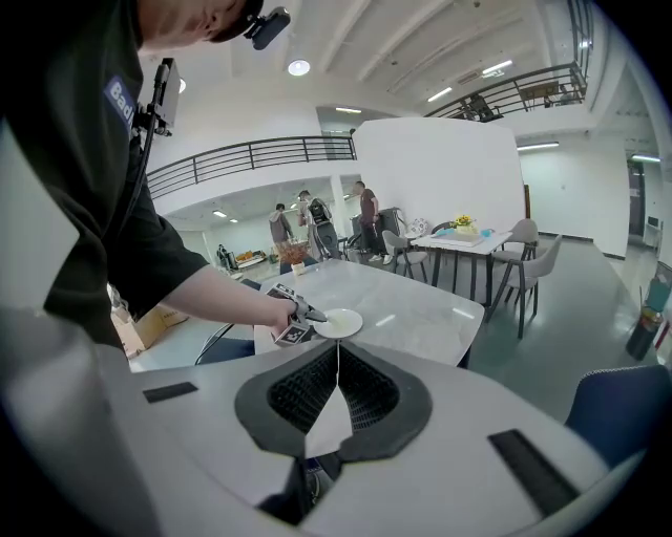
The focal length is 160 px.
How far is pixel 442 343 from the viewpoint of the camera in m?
0.315

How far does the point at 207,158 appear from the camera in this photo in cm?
282.1

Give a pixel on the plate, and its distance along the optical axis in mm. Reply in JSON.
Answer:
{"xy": [337, 324], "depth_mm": 489}

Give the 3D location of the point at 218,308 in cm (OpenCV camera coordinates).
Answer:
(-21.2, 8.0, 23.9)

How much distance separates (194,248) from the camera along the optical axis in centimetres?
470.8

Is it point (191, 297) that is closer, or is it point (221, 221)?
point (191, 297)

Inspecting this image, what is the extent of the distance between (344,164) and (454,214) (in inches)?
133.80

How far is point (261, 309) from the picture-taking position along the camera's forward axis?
0.288m

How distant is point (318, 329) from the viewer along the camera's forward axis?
47.9 cm

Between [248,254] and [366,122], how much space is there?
6124 millimetres

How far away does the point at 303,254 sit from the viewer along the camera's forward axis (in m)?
1.055

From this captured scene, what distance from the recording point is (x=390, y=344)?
36.1cm

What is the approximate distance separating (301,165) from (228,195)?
207.6 cm

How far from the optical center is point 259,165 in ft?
11.275

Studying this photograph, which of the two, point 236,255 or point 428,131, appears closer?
point 428,131

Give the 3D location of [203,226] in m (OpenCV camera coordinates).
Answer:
(-4.838, -1.372, 4.602)

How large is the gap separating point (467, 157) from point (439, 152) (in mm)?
559

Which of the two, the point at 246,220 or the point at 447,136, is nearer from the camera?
the point at 447,136
